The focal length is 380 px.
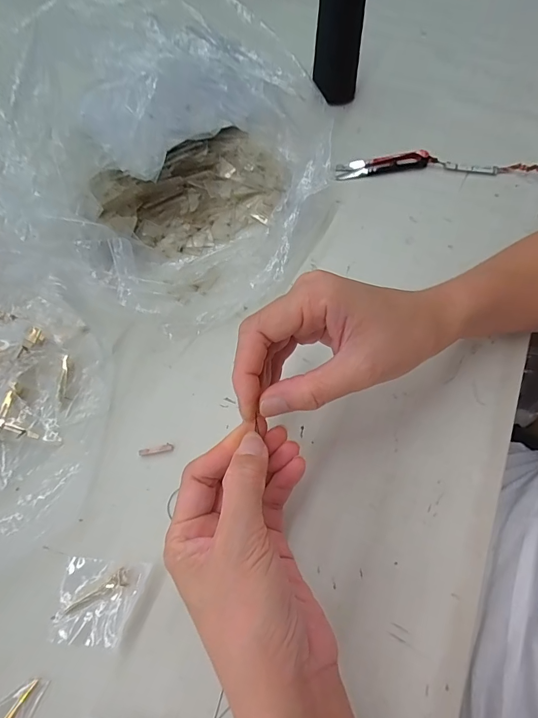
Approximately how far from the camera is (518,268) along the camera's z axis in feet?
0.865

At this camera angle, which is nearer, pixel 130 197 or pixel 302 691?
pixel 302 691

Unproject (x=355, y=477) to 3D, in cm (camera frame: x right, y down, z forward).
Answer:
(6.3, 8.7, 26.8)

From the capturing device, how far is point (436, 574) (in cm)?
23.5

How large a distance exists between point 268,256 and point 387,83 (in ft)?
1.059

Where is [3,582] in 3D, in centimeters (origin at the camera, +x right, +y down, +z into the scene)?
(-17.5, 14.9, 24.8)

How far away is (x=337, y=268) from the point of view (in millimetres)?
371

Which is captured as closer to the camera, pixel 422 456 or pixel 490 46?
pixel 422 456

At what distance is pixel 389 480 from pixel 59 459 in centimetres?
24.5

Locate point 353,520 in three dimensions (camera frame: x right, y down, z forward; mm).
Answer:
(60, 114, 255)

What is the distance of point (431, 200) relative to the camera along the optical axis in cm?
40.8

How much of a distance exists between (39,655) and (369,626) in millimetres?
205

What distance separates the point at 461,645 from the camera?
214 millimetres

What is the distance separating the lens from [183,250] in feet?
1.274

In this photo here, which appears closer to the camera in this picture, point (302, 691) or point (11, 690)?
point (302, 691)

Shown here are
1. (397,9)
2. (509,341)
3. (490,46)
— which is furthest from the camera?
(397,9)

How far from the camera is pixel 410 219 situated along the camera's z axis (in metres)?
0.396

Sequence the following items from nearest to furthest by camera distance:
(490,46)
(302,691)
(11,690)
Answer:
(302,691) → (11,690) → (490,46)

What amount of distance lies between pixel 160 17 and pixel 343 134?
0.213m

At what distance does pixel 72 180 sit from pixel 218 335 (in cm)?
19.7

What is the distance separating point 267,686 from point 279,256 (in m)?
0.308

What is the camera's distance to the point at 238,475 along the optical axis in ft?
0.584

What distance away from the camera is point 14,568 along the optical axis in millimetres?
252
